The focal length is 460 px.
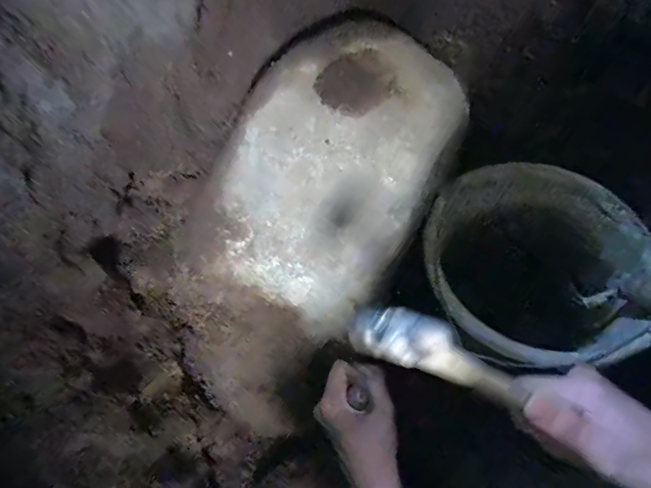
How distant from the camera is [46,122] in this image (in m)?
0.358

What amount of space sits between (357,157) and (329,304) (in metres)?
0.152

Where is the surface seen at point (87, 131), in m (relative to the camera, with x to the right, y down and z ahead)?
(-0.199, -0.094, 0.385)

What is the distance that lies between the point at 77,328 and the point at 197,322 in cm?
12.9

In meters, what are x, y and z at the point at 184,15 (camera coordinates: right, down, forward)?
(-0.126, -0.204, 0.410)

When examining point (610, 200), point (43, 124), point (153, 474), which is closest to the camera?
point (43, 124)

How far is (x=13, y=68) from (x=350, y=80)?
0.264 m

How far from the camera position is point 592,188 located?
507mm

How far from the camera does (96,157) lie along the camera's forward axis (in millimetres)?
398

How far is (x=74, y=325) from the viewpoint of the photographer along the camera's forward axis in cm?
41.3

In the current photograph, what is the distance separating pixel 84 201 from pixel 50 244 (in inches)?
1.79

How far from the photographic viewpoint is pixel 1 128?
331mm

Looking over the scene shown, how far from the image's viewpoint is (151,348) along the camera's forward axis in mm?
480

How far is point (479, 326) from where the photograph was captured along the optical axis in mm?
441

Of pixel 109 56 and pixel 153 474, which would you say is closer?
pixel 109 56

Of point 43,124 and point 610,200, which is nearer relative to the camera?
point 43,124

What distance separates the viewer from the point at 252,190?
1.543ft

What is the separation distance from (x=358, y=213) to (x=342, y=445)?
0.215 meters

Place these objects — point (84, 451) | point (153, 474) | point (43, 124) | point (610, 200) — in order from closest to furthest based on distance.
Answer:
point (43, 124), point (84, 451), point (153, 474), point (610, 200)

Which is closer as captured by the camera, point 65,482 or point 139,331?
point 65,482

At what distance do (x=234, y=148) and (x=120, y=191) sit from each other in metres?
0.117

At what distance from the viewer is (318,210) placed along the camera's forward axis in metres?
0.442

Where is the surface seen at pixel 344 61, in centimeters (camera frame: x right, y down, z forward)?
(1.8, -17.1, 42.7)
